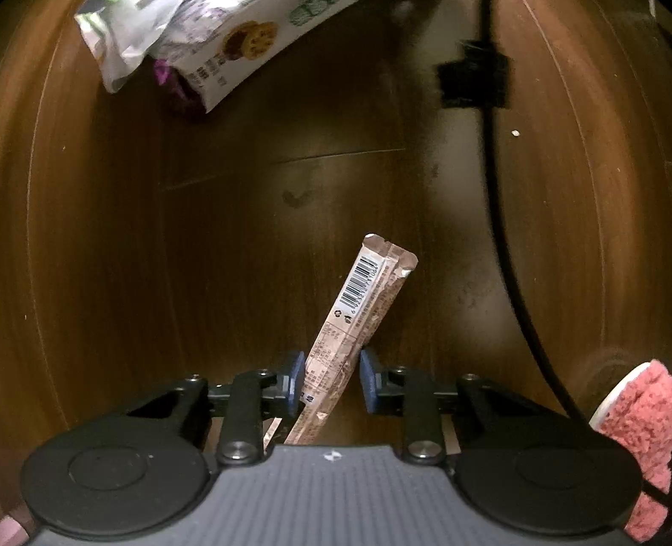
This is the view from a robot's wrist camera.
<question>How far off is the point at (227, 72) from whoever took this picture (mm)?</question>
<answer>143 mm</answer>
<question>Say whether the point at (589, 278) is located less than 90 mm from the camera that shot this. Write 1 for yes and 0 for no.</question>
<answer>0</answer>
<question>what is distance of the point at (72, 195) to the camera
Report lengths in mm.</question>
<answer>155 mm</answer>
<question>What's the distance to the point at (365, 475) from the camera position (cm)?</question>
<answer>5.1 cm</answer>
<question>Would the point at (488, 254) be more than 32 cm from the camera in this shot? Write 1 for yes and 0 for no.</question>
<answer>0</answer>
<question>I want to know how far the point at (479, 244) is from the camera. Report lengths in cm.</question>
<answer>16.3 cm</answer>
